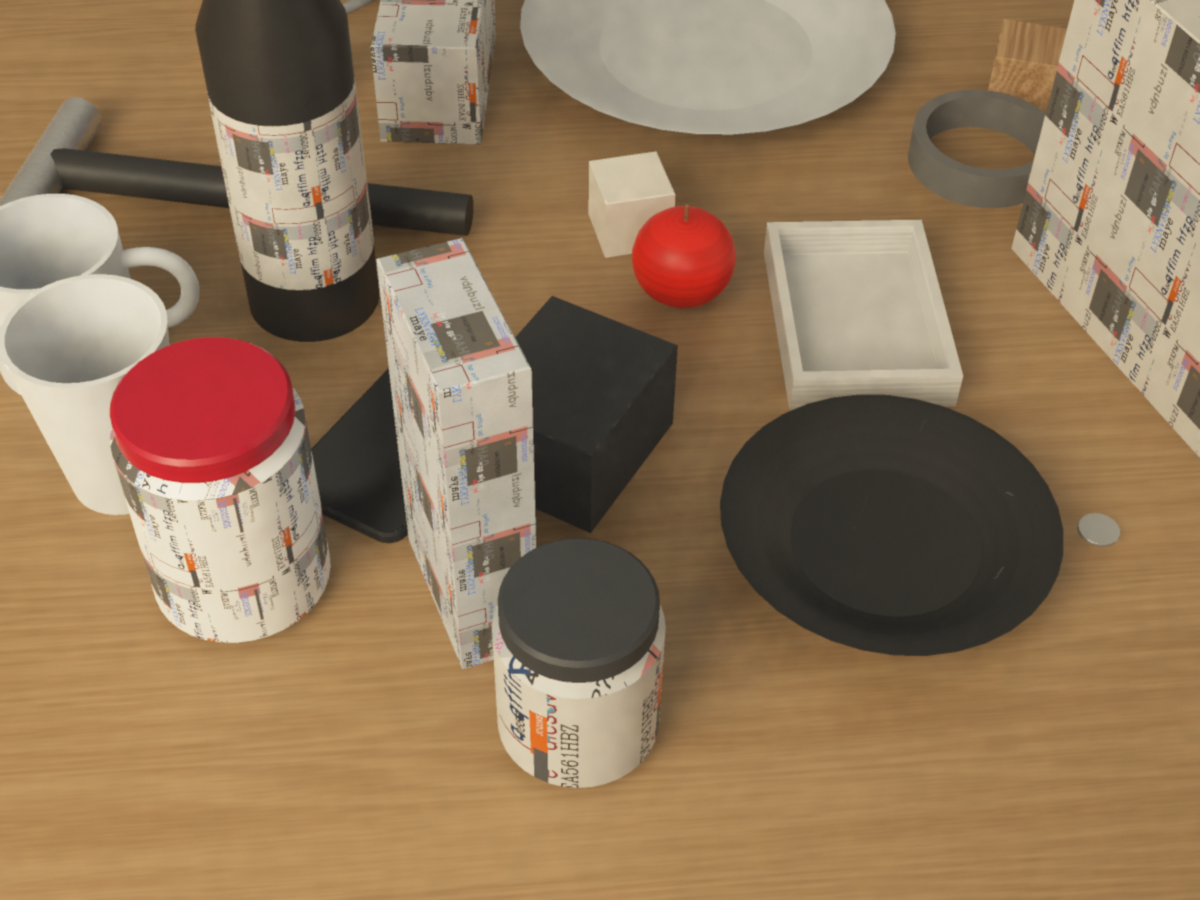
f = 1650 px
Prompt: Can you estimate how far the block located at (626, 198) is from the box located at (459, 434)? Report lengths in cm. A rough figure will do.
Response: 33

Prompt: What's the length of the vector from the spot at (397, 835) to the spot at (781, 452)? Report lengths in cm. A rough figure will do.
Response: 29

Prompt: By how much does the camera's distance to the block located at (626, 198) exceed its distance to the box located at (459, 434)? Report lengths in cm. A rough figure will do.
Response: 29

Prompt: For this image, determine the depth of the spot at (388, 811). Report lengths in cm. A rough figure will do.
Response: 74

